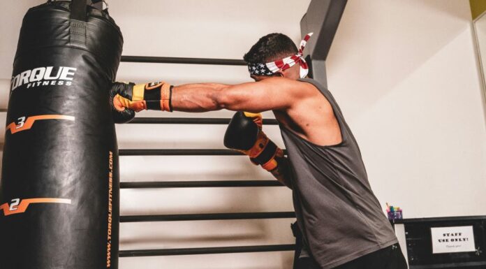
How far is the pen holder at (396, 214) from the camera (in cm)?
209.0
